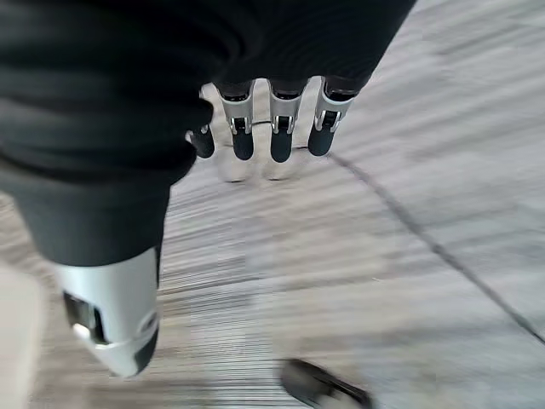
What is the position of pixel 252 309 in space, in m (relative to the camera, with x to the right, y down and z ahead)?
(-0.016, 0.202, 0.591)

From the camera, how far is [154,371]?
25.93 inches

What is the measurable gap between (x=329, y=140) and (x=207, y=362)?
1.973 feet

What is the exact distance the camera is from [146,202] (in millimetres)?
73

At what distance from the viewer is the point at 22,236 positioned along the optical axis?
1142 millimetres

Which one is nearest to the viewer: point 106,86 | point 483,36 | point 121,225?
point 106,86

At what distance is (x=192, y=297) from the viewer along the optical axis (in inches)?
26.37

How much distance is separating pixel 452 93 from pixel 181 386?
85.7cm

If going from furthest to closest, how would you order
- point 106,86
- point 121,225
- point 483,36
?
point 483,36 > point 121,225 > point 106,86

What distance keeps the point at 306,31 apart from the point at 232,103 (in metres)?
0.073

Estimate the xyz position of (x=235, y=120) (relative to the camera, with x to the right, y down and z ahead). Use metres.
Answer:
(-0.014, -0.055, 0.151)

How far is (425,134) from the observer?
544 mm

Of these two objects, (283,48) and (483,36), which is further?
(483,36)

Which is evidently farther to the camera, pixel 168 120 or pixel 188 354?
pixel 188 354

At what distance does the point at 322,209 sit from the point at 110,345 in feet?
1.752

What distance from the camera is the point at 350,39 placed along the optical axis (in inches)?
2.85

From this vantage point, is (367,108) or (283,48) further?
(367,108)

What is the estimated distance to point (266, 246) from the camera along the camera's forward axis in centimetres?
62.1

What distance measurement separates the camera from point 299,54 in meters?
0.075

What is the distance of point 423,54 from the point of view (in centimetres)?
60.0

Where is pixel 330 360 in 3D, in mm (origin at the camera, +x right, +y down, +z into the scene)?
(131, 262, 497)

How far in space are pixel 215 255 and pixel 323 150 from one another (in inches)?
21.81
